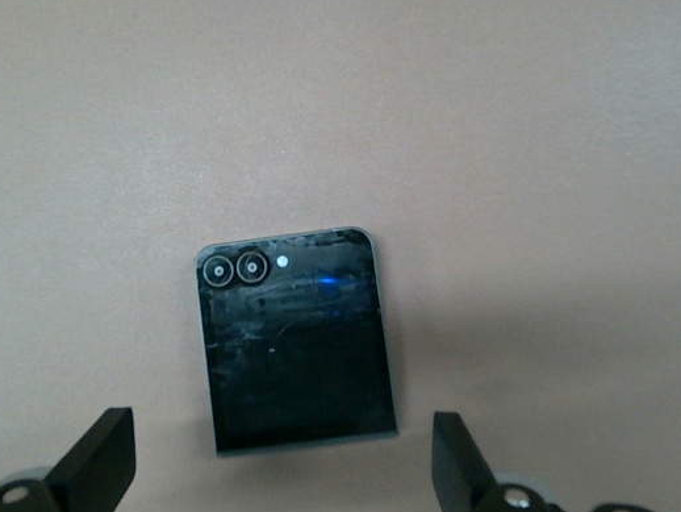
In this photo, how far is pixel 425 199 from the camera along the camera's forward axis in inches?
8.42

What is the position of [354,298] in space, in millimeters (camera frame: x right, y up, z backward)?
(5, -16, -201)

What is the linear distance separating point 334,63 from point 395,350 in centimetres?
12.4

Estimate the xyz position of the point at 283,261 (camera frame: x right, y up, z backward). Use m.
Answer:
(-0.023, -0.002, -0.201)

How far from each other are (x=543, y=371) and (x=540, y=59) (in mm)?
131

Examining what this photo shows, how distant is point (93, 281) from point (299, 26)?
140 millimetres

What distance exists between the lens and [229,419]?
0.20m

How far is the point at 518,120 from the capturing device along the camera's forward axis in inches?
8.44

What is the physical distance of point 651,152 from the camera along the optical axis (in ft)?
0.70

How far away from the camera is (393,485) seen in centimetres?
21.3

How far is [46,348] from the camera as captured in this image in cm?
21.3

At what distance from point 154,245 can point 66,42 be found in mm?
98

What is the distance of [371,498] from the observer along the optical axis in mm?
213

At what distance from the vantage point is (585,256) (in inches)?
8.42

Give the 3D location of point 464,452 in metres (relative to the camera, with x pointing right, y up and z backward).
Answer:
(0.030, -0.048, -0.126)

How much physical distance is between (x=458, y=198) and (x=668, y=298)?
0.314 feet

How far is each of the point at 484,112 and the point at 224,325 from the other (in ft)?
0.46

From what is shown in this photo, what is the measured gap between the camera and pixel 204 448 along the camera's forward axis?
0.698 ft
